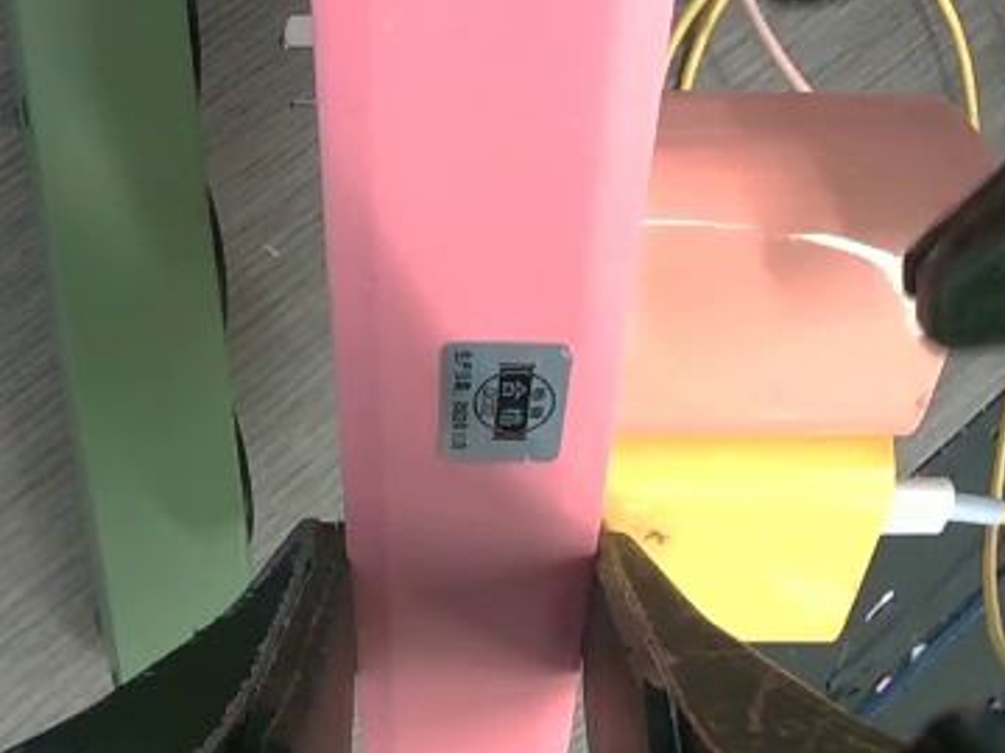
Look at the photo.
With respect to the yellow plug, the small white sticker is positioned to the left in the frame.
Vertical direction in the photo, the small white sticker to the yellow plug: down.
